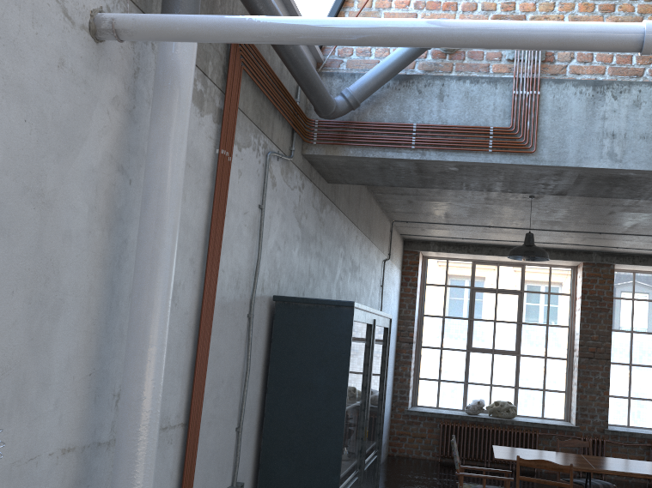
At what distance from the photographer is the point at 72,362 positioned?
2782 mm

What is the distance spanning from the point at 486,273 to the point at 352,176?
8.50m

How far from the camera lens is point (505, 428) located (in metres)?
13.3

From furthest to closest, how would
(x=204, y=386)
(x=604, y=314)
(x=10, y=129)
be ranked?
(x=604, y=314) > (x=204, y=386) > (x=10, y=129)

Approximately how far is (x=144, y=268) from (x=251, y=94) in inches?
79.3

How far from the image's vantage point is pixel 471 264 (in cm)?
1455

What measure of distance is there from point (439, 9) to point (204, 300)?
331 cm

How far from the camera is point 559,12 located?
18.9 feet

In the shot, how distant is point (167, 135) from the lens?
290 centimetres

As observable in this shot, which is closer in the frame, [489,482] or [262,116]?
[262,116]

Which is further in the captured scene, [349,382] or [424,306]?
[424,306]

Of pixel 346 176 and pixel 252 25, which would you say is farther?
pixel 346 176

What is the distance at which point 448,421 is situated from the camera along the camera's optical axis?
13.5 metres

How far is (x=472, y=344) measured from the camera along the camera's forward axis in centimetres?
1435

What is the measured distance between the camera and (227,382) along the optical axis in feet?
14.8

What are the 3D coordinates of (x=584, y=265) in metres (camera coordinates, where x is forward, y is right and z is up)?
(13.39, 4.61, -0.38)

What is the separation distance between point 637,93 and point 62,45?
4302 millimetres

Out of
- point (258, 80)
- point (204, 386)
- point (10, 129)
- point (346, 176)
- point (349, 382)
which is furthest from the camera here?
point (346, 176)

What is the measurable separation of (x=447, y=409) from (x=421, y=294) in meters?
2.21

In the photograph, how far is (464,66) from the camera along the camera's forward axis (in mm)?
5850

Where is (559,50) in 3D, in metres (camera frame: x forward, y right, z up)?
(2.46, 0.77, 0.64)

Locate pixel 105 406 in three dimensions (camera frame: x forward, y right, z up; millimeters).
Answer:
(3047, -867, -638)

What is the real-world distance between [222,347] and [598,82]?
3.35 m
